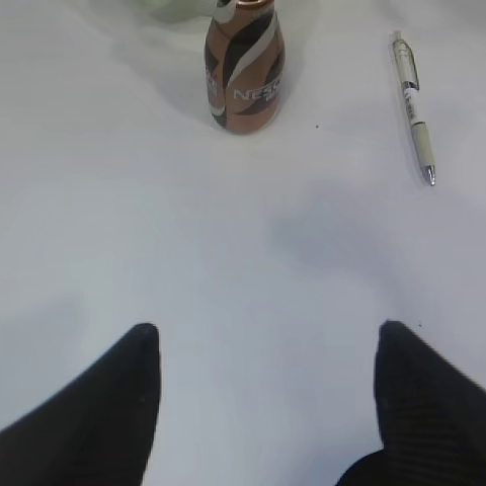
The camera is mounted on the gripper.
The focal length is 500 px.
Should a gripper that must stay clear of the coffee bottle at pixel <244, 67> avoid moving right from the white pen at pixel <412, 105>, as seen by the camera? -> No.
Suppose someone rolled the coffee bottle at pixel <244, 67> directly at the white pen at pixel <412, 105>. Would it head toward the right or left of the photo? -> Right.
